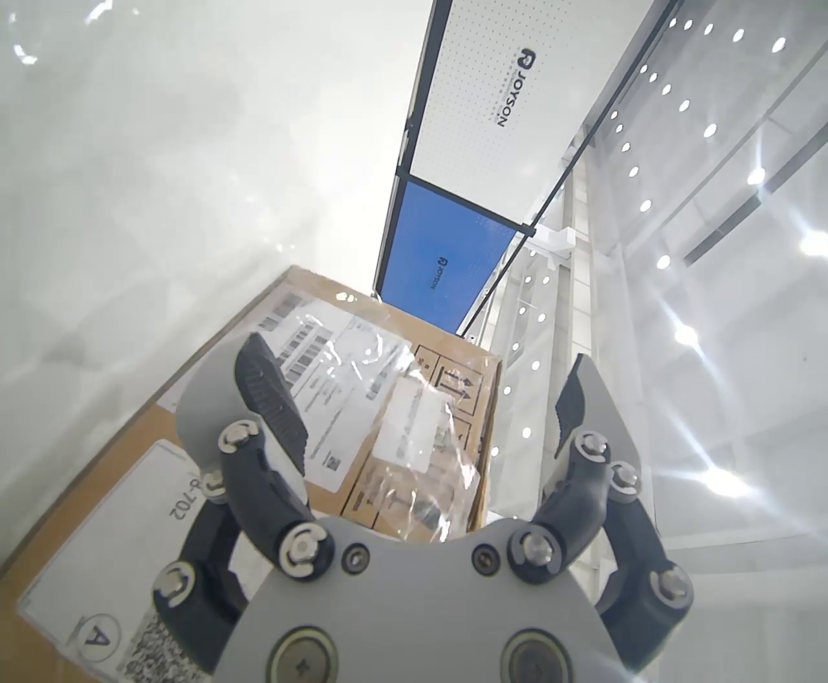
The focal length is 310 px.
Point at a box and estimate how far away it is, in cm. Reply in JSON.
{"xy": [142, 511], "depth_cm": 11.6}
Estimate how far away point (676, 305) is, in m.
4.495
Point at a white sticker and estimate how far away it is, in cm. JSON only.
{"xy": [415, 411], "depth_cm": 17.6}
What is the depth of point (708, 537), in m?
3.420
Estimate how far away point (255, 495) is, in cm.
6.9
